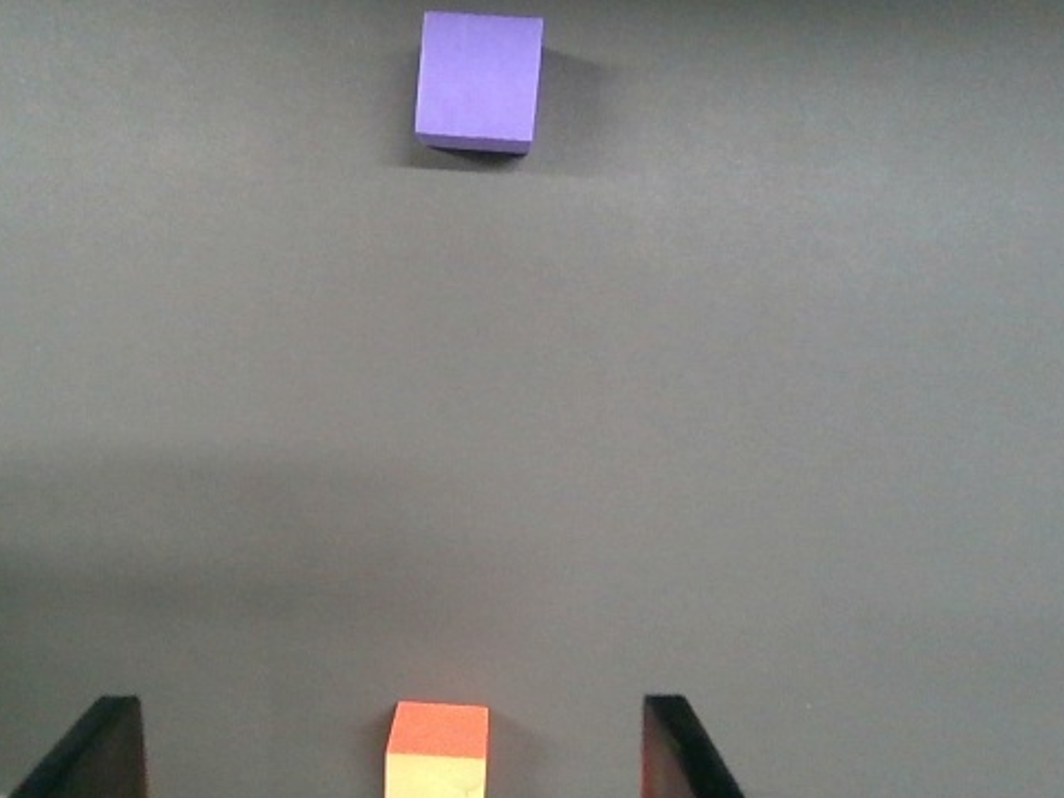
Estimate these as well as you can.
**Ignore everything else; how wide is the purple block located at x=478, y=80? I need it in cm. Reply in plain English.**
The real-world width of the purple block located at x=478, y=80 is close to 6.0 centimetres.

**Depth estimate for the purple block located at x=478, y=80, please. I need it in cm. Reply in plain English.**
The purple block located at x=478, y=80 sits 43.6 centimetres from the camera.

